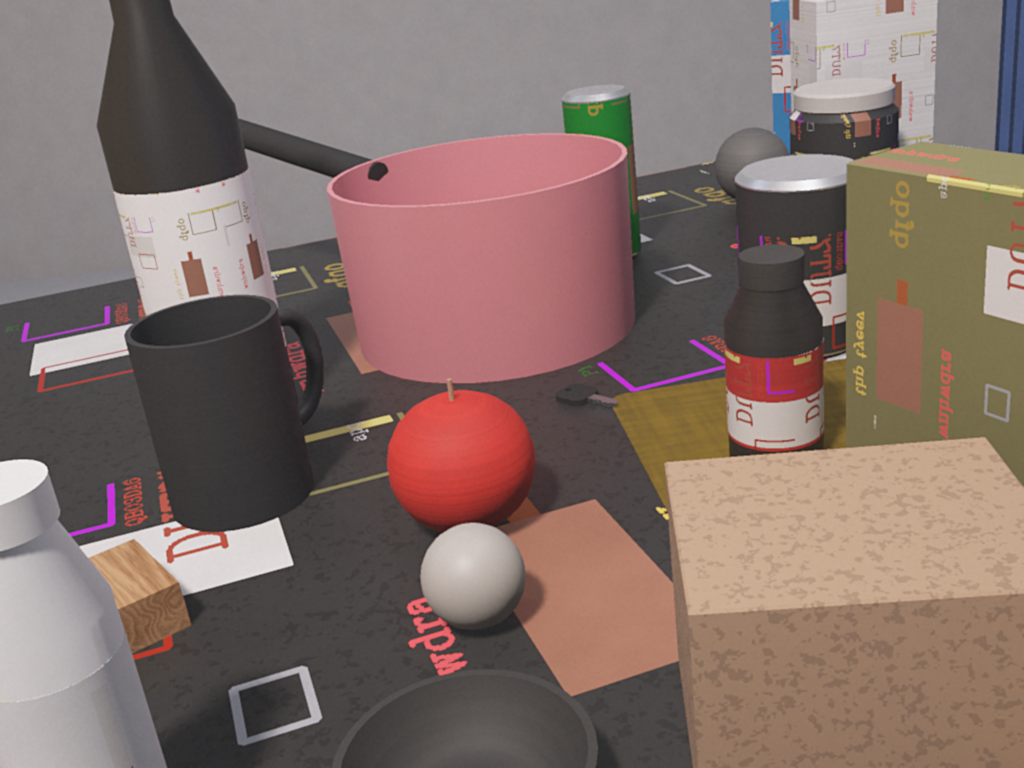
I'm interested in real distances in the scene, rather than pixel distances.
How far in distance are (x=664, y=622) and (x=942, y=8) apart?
3371 mm

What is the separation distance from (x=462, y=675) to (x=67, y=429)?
416 millimetres

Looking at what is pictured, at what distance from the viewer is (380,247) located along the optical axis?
2.215 ft

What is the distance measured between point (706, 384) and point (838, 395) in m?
0.076

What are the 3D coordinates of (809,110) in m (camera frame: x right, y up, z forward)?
(0.227, 0.209, 0.842)

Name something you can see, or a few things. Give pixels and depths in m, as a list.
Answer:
- key (583,396): 0.642 m
- mug (227,408): 0.529 m

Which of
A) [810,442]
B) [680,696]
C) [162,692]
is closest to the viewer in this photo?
[680,696]

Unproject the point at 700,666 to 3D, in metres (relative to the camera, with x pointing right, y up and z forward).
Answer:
(0.053, -0.079, 0.310)

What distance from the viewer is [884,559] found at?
31.5 cm

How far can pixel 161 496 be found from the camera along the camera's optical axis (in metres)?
0.597

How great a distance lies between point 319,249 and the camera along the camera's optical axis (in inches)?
40.57

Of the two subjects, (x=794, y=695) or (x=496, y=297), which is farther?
(x=496, y=297)

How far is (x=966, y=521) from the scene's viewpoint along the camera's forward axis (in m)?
0.328

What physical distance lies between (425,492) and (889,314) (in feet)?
0.690

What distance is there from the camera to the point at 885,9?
88.4cm

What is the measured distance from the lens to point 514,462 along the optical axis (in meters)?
0.498

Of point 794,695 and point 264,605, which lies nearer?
point 794,695

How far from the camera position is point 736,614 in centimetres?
30.2
